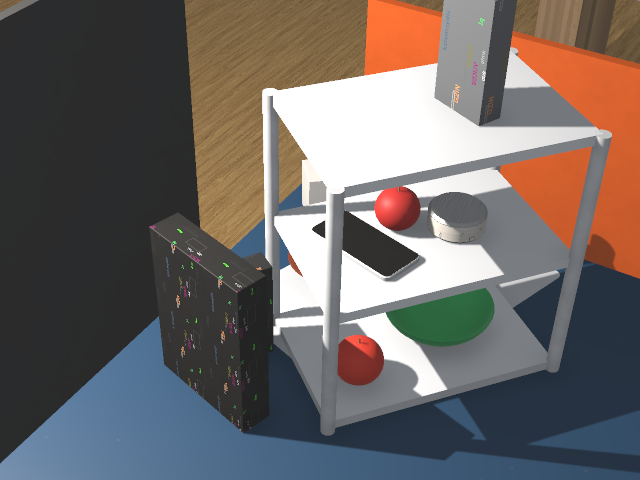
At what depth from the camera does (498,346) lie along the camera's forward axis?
156.5 centimetres

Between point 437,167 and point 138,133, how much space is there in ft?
2.90

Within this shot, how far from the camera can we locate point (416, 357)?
1543mm

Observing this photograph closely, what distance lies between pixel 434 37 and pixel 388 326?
61.9 cm

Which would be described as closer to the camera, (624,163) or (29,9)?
(29,9)

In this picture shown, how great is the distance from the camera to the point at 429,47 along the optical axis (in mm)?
1934

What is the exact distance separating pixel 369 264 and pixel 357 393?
214 millimetres

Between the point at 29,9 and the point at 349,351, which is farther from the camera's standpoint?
the point at 29,9

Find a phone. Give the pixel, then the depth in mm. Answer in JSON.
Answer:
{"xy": [371, 248], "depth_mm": 1413}

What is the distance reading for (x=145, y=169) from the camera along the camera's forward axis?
6.604 ft

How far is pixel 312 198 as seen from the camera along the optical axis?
179.4cm

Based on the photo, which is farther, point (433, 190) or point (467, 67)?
point (433, 190)

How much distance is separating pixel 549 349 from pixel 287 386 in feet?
1.30

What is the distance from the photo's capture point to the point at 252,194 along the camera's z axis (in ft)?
11.02

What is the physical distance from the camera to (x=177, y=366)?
4.954ft

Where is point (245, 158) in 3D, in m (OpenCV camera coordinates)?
(-0.259, -0.284, 3.528)

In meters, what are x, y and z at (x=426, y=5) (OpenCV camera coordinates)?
(0.476, -1.047, 4.528)

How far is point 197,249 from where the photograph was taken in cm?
134.4

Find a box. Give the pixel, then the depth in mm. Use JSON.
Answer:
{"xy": [212, 320], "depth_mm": 1360}
